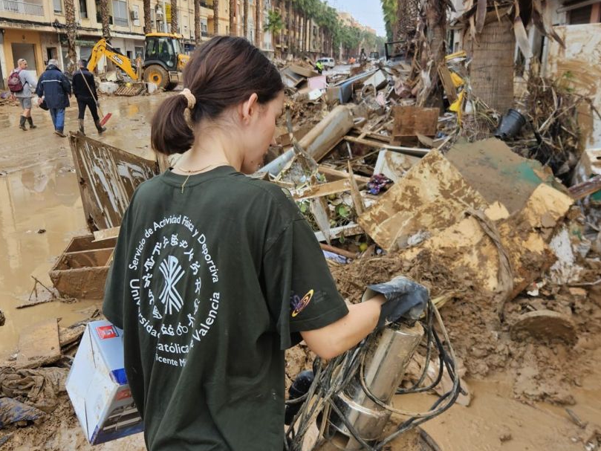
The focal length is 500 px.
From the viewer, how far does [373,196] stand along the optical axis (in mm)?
5365

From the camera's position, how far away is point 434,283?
3798 millimetres

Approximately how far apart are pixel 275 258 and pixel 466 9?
243 inches

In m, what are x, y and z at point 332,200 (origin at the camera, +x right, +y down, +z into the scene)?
(0.33, -0.25, 5.09)

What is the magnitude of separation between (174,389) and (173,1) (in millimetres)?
41780

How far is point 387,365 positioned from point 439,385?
203cm

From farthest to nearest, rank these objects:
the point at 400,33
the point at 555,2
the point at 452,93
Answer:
the point at 400,33 → the point at 555,2 → the point at 452,93

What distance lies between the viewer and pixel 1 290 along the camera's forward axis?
452 cm

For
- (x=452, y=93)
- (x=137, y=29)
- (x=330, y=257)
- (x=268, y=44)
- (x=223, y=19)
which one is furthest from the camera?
(x=268, y=44)

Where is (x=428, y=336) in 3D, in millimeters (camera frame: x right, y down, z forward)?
(363, 315, 1423)

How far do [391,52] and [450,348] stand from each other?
82.7 feet

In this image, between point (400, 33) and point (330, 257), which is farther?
point (400, 33)

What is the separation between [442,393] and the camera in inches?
126

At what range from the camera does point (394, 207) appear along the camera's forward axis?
435cm

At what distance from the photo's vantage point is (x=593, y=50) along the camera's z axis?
254 inches

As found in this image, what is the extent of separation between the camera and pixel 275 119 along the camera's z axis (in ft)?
3.97

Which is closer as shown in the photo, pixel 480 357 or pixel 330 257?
pixel 480 357

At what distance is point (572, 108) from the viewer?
19.2ft

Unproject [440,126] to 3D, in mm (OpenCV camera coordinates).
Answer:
(2064, -1464, 7406)

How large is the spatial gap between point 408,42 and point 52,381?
17109 mm

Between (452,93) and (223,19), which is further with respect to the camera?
(223,19)

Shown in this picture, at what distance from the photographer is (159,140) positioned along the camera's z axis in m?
1.19

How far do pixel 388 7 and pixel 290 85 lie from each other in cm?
5081
